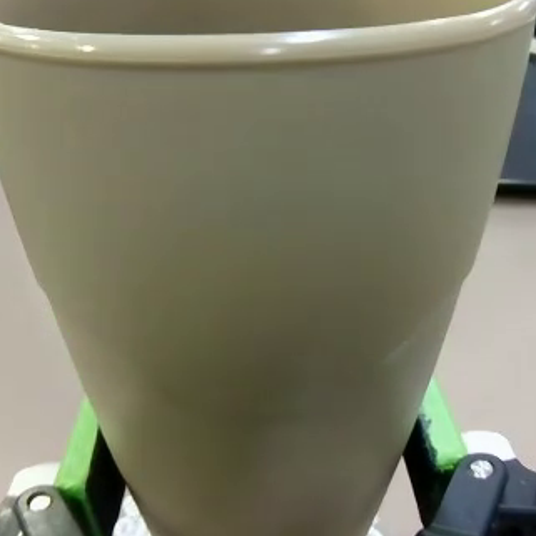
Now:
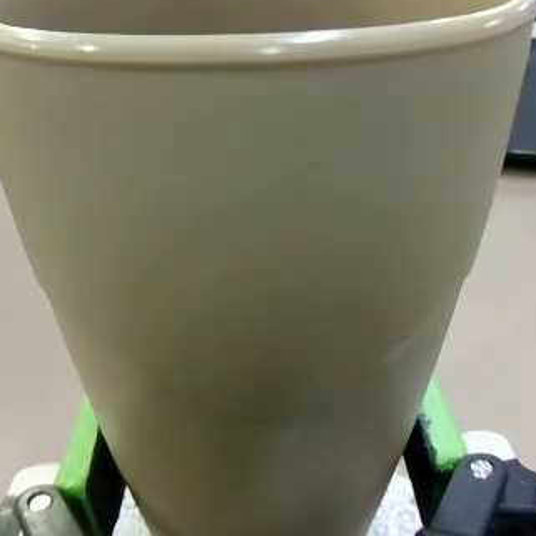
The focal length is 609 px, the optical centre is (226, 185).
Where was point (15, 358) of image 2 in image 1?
[28, 399]
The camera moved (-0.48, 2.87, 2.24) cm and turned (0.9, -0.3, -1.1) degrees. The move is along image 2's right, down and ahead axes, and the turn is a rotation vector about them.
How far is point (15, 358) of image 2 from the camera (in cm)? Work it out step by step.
Same point in image 1: (28, 399)
Lens distortion: too large to triangulate
Estimated depth ≈ 23.2 cm
